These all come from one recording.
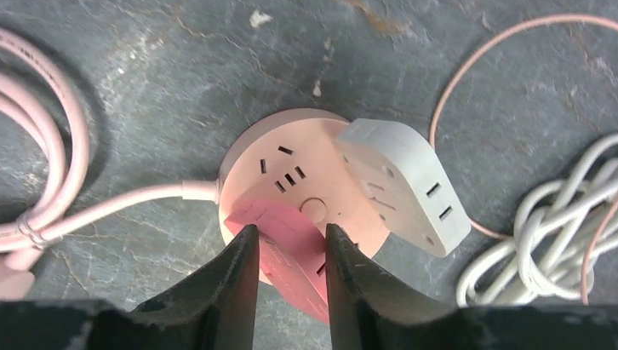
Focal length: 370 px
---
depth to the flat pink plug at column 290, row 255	5 inches
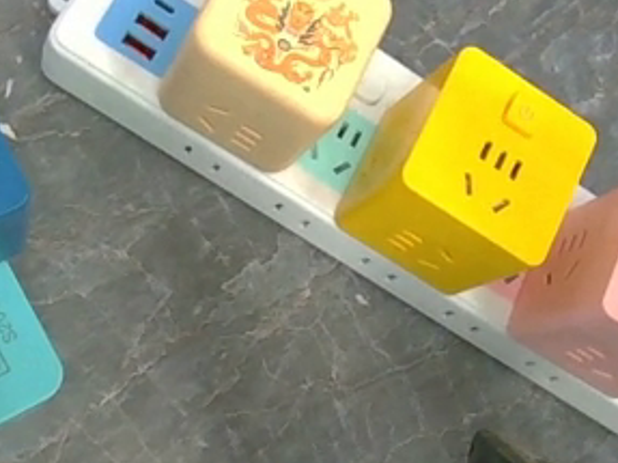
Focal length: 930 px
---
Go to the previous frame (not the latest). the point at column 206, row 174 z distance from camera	8 inches
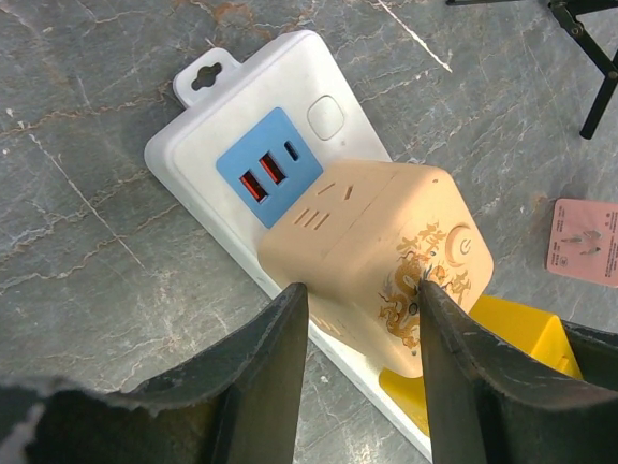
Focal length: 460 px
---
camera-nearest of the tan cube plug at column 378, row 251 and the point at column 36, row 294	the tan cube plug at column 378, row 251
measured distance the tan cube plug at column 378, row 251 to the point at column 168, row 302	4 inches
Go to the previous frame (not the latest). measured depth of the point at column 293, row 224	15 inches
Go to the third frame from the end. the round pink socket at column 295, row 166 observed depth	7 inches
